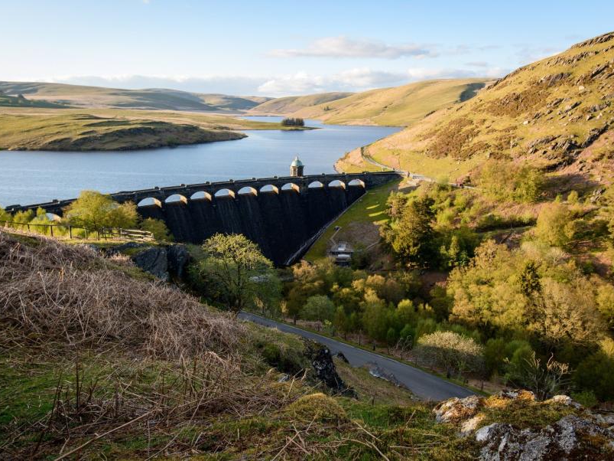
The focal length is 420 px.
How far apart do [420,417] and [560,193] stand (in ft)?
251

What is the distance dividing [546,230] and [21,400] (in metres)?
62.6

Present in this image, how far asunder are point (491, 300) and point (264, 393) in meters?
41.9

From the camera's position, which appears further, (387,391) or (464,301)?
(464,301)

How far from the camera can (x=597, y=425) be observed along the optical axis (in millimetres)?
5632

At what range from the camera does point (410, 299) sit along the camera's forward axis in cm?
5566

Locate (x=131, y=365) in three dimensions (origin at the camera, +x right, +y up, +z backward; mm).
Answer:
(-4043, -3122, -9675)

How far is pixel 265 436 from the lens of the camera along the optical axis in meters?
6.59

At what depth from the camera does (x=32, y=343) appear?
32.8ft

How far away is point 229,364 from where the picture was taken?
31.7 feet

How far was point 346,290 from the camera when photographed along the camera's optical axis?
49172mm

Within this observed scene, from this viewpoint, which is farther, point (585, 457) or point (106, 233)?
point (106, 233)

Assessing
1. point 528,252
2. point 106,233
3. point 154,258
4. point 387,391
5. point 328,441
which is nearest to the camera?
point 328,441

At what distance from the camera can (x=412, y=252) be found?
60141mm

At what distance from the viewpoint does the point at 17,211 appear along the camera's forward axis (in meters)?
53.0

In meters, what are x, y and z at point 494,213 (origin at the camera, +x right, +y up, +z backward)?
(32.18, 2.94, -70.75)

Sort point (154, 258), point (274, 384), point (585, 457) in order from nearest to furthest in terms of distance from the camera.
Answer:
point (585, 457)
point (274, 384)
point (154, 258)

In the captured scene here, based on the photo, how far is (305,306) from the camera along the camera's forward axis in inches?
1731

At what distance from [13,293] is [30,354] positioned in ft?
8.25

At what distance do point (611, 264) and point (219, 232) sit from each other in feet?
187

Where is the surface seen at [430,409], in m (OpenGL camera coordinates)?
(2.51, -3.61, -8.35)

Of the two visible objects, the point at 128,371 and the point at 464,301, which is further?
the point at 464,301

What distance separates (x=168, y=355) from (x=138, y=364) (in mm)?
880
